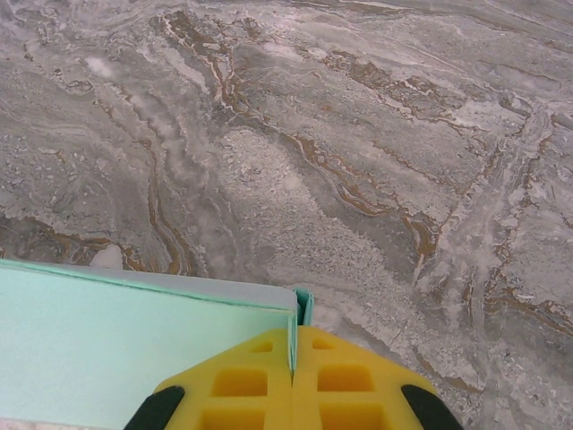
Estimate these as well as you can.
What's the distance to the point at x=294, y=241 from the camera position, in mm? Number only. 223
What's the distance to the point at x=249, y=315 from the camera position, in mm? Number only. 92
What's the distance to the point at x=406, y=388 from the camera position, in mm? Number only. 62
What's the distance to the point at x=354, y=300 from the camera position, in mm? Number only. 206
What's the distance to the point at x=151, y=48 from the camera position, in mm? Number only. 306
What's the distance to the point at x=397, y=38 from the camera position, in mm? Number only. 315
